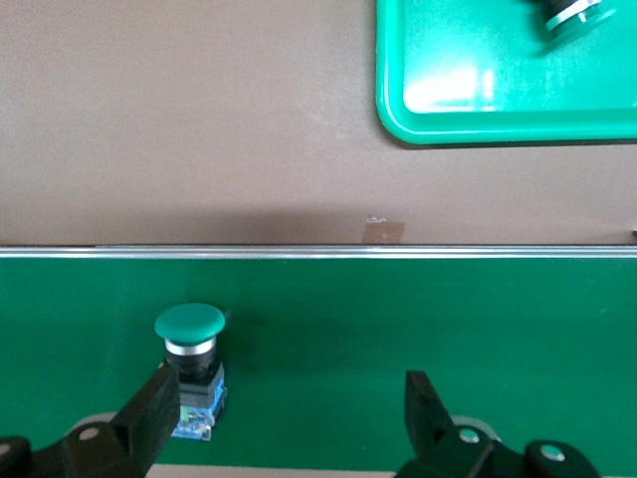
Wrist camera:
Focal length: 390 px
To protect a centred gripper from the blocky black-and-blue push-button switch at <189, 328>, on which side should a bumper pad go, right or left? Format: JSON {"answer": "left"}
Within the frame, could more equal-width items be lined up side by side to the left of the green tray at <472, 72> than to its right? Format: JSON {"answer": "yes"}
